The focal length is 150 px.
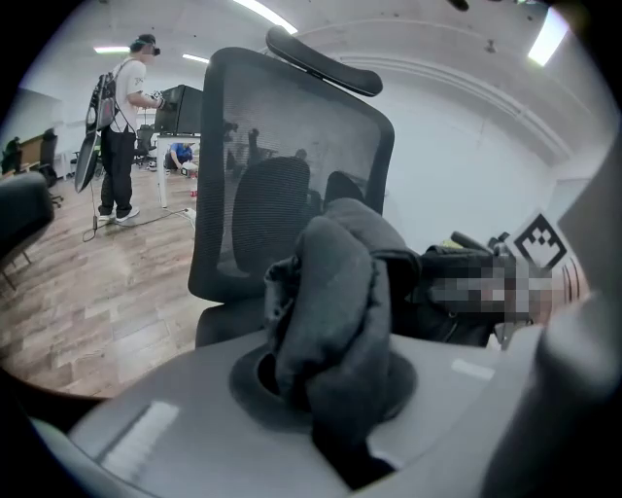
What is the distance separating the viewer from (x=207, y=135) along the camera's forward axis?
0.560 feet

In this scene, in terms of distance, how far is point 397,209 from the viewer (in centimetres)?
218.6

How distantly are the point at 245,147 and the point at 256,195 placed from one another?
0.281ft

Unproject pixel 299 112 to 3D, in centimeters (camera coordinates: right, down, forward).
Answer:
(-2.8, -28.0, 24.0)

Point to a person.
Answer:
[120,135]

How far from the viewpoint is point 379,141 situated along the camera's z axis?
0.365m

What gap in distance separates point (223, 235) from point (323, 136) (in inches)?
11.35

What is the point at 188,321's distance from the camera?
521 millimetres

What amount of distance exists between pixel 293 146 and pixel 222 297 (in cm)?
33.5

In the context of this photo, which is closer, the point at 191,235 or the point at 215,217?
the point at 215,217

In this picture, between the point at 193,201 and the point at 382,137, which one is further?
the point at 193,201

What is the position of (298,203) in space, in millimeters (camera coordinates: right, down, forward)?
(-29, -86, 282)

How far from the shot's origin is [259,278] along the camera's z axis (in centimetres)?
29.0

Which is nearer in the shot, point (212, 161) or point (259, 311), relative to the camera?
point (212, 161)

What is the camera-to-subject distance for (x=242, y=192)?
0.731 feet

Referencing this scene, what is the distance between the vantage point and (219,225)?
214 millimetres

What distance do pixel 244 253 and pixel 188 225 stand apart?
4.282ft

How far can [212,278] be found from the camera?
0.772 feet
